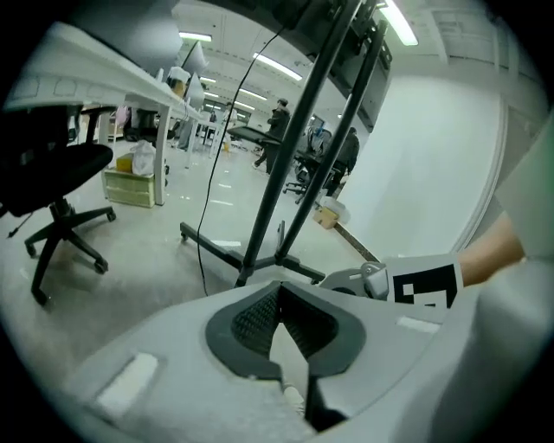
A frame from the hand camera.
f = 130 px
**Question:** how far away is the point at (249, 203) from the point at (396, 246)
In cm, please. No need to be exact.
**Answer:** ~156 cm

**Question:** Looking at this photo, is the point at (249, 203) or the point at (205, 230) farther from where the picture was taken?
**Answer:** the point at (249, 203)

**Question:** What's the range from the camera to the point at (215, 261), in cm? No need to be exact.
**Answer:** ~62 cm

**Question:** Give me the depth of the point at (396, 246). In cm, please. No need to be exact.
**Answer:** ~100 cm

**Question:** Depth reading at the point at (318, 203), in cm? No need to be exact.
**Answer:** ~216 cm

